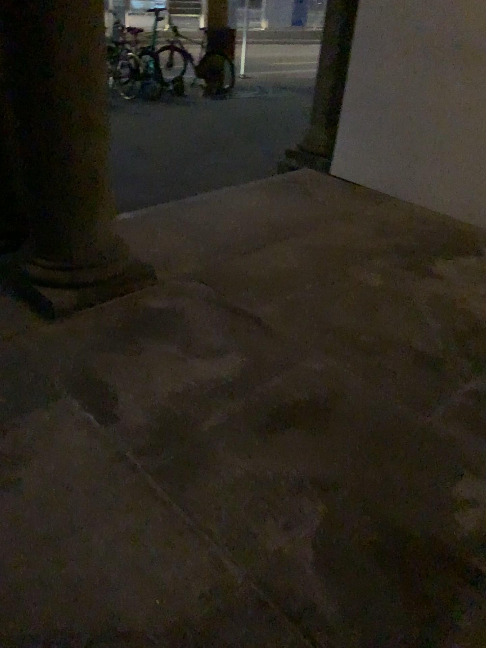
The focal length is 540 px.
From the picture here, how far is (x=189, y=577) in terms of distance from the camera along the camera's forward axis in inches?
58.7

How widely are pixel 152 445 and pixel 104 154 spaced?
1351 mm

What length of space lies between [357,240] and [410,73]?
4.47 ft

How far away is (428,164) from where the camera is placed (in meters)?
3.98

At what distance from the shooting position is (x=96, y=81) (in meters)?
2.27

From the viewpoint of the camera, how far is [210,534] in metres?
1.61

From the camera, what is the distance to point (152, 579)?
58.1 inches

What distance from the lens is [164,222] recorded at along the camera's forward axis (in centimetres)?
360

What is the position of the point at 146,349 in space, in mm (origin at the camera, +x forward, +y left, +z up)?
(2369, 421, -143)

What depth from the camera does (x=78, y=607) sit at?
1391 millimetres

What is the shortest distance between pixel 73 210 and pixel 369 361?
151cm

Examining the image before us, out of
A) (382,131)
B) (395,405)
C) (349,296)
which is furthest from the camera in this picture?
(382,131)

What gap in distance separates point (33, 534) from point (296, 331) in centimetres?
145

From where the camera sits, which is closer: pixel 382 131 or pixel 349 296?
pixel 349 296

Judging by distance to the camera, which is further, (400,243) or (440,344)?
(400,243)

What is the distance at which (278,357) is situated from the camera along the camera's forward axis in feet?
7.87

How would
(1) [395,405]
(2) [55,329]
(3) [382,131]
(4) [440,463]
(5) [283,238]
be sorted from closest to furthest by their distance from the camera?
(4) [440,463]
(1) [395,405]
(2) [55,329]
(5) [283,238]
(3) [382,131]

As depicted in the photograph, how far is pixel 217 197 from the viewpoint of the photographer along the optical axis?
13.4 feet

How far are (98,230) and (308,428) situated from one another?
138 centimetres

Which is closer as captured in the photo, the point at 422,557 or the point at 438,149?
the point at 422,557

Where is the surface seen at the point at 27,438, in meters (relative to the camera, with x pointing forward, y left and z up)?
(1.87, 0.75, -0.42)

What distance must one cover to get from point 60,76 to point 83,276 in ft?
2.90

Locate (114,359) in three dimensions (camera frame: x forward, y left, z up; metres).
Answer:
(2.29, 0.55, -0.18)
